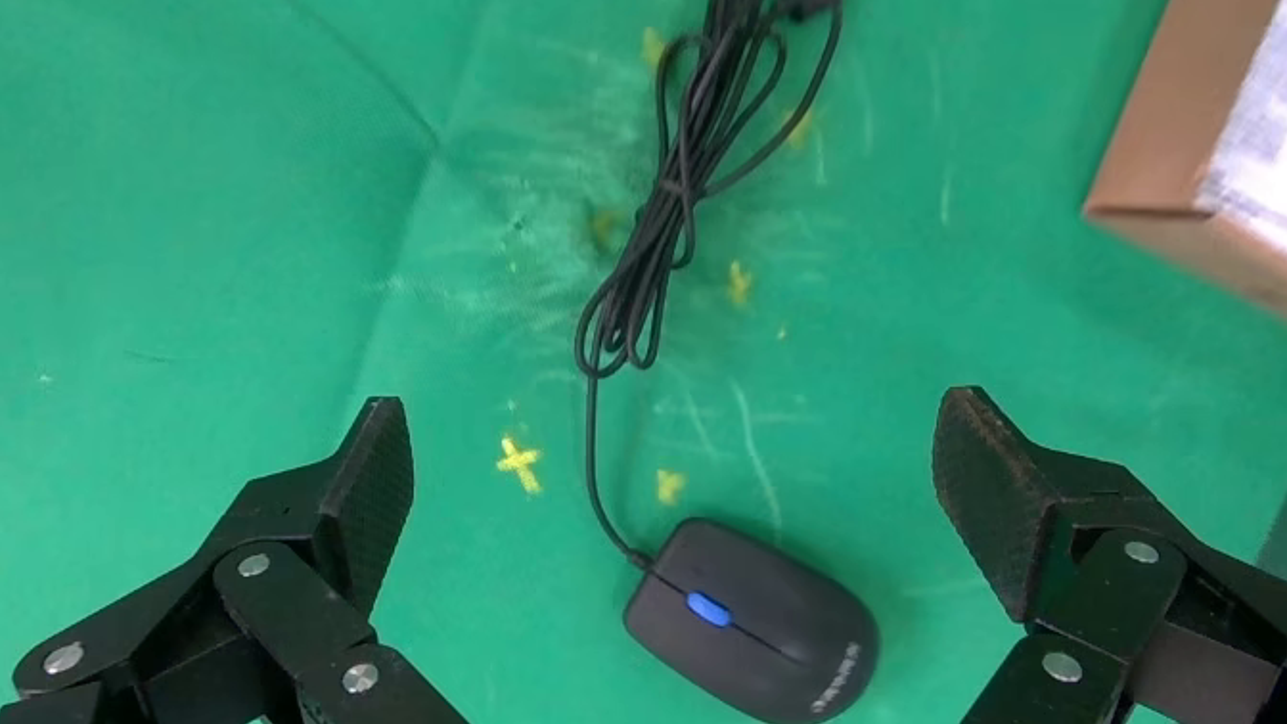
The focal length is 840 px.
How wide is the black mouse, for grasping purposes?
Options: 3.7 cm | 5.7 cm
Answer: 5.7 cm
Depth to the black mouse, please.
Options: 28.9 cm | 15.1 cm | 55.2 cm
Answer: 28.9 cm
